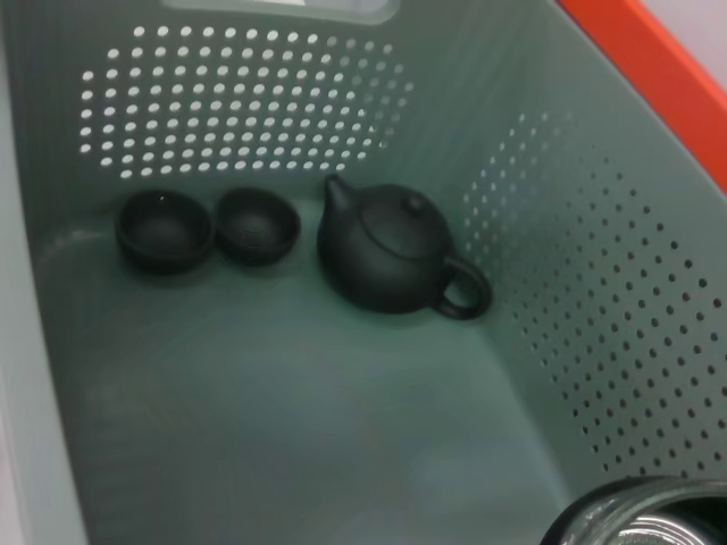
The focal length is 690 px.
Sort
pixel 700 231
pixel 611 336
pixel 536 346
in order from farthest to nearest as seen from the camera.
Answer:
pixel 536 346
pixel 611 336
pixel 700 231

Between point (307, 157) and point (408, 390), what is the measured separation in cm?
14.3

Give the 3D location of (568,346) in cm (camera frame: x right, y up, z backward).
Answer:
(10.3, -3.6, -35.8)

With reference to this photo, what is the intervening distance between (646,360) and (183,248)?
0.238 m

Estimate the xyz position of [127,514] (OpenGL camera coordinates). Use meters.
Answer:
(-0.102, -0.101, -0.294)

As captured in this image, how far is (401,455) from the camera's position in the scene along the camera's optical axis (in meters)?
0.352

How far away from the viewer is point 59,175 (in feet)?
1.065

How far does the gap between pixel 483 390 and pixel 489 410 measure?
0.013m

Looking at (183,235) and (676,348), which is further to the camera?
(183,235)

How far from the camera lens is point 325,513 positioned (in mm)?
322

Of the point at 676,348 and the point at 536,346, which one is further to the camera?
the point at 536,346

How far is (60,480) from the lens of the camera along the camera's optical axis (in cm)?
14.3

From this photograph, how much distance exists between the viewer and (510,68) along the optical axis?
358 millimetres

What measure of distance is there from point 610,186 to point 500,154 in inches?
2.93

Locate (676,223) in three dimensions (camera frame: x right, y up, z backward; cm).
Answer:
(13.1, 2.3, -29.6)

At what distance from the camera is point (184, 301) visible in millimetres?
365

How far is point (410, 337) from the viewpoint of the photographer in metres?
0.399

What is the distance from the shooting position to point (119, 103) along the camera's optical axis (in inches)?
12.42

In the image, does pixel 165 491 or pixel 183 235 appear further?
pixel 183 235

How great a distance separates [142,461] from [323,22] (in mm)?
217

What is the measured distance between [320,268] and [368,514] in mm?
145

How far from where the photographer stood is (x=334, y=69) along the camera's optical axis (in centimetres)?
34.9

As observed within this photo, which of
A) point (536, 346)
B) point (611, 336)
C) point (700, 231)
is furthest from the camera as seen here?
point (536, 346)
